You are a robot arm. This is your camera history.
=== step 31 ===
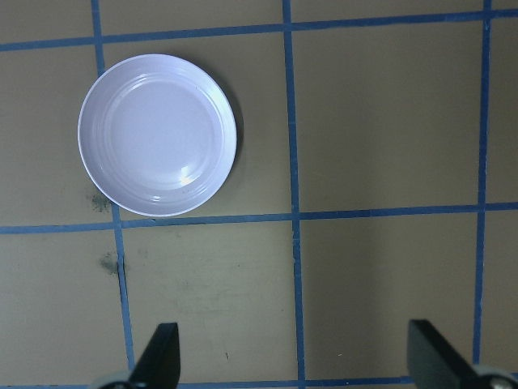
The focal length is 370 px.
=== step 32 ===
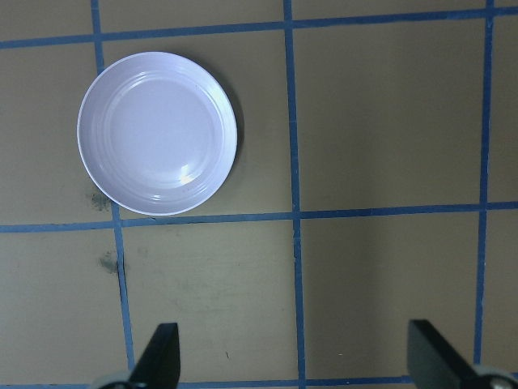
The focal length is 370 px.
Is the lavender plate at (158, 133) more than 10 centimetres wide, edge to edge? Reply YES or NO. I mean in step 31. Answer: YES
